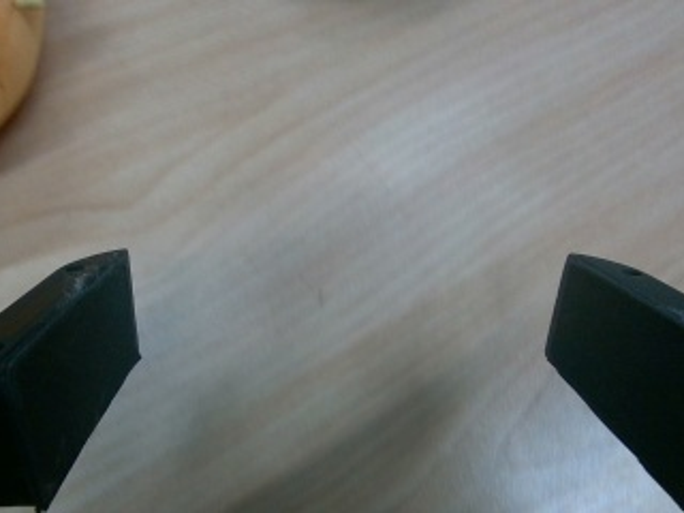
[request] does the spot at pixel x=612, y=330 sit closer to the lens than the spot at pixel x=120, y=244 does
[reply] Yes.
[request] More than 20 centimeters between the camera and the spot at pixel x=206, y=255?
[reply] No.
[request] For the spot at pixel x=608, y=204 and the spot at pixel x=364, y=479, how much farther from the camera is the first?
[reply] 4.1 centimeters.
[request] Compute the norm of the vector from the spot at pixel x=608, y=204 to the spot at pixel x=5, y=30.
[reply] 18.8 centimeters.
[request] The spot at pixel x=364, y=479 to the spot at pixel x=612, y=330, how far?
[reply] 6.7 centimeters.
[request] Guess how far the spot at pixel x=411, y=302 is from the lens.
[reply] 13.5 centimeters.
[request] Can you tell how far the spot at pixel x=5, y=30 is from the camera?
[reply] 12.2 centimeters.
